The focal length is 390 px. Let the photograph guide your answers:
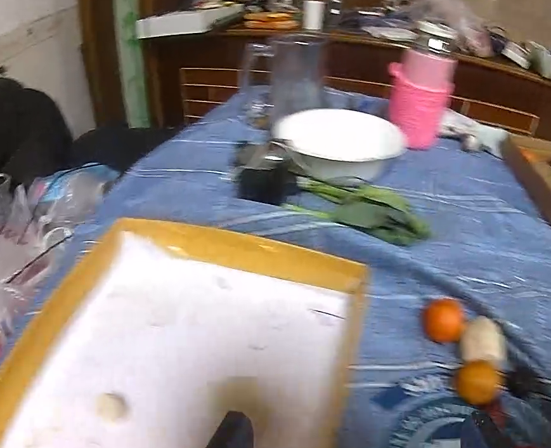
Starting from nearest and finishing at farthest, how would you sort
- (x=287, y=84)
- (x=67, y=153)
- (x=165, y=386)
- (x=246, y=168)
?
(x=165, y=386) → (x=246, y=168) → (x=287, y=84) → (x=67, y=153)

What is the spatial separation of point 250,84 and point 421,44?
23.9 cm

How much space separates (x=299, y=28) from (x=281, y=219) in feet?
2.460

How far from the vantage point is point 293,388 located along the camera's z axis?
9.81 inches

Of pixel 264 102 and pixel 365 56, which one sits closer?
pixel 264 102

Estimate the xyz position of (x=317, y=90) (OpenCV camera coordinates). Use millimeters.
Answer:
(49, -184, 510)

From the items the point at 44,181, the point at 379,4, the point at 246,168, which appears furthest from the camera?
the point at 379,4

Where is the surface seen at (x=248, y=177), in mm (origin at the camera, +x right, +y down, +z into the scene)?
(-28, -48, 394)

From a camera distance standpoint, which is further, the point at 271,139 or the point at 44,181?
the point at 44,181

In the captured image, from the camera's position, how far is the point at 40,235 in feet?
2.475

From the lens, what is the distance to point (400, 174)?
0.474 m

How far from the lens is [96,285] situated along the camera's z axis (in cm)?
31.9

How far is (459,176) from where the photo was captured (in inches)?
18.83

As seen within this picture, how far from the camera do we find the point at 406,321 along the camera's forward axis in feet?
0.960

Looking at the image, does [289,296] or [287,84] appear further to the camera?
[287,84]

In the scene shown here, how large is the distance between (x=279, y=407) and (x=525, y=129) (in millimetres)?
970

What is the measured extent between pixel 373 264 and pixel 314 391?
120mm

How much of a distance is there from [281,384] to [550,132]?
0.995 m

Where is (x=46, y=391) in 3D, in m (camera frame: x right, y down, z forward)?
(-0.185, 0.112, 0.246)

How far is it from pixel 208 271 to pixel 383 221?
0.548ft

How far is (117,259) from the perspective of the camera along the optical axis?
0.342m

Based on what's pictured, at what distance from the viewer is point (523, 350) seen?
240 mm

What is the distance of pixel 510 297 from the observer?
1.000 feet
